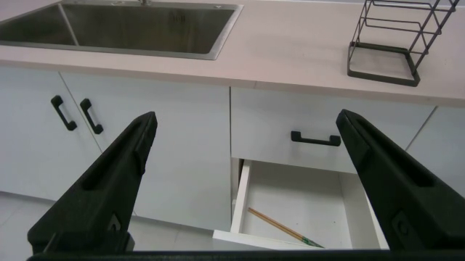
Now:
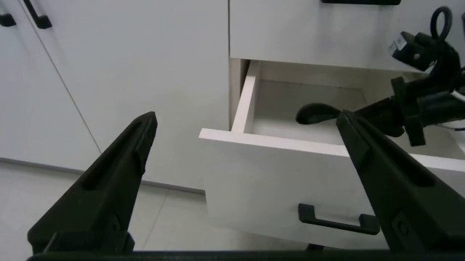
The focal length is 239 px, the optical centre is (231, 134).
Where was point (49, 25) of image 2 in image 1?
[101, 130]
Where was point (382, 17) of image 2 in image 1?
[333, 145]
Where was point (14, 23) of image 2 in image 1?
[75, 127]
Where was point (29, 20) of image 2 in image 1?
[87, 125]
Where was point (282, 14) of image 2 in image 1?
[267, 138]
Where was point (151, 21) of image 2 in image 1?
[176, 134]
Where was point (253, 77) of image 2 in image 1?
[247, 167]
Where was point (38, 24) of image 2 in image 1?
[95, 130]
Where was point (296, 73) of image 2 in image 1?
hidden
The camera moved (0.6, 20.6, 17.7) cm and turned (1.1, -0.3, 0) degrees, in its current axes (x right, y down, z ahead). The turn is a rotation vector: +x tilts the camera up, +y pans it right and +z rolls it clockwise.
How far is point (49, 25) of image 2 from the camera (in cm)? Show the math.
Match in image 1: (101, 130)
Lens distortion: small
Corrected for the turn = (101, 130) rotated by (-1.1, 0.3, 0) degrees = (103, 135)
Shift in y = 135 − 25 = 110 px
Pixels from centre = 135 − 134 = 1 px
Depth = (focal length × move down − pixels from centre × move ahead) ÷ shift = (239 × 20.6 − 1 × 17.7) ÷ 110 = (4923.4 − 17.7) ÷ 110 = 4905.7 ÷ 110 = 44.6 cm
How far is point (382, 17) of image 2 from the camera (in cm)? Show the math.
Match in image 1: (333, 145)
Lens distortion: small
Corrected for the turn = (333, 145) rotated by (-1.1, 0.3, 0) degrees = (335, 150)
Shift in y = 150 − 17 = 133 px
Pixels from centre = 150 − 134 = 16 px
Depth = (focal length × move down − pixels from centre × move ahead) ÷ shift = (239 × 20.6 − 16 × 17.7) ÷ 133 = (4923.4 − 283.2) ÷ 133 = 4640.2 ÷ 133 = 34.9 cm
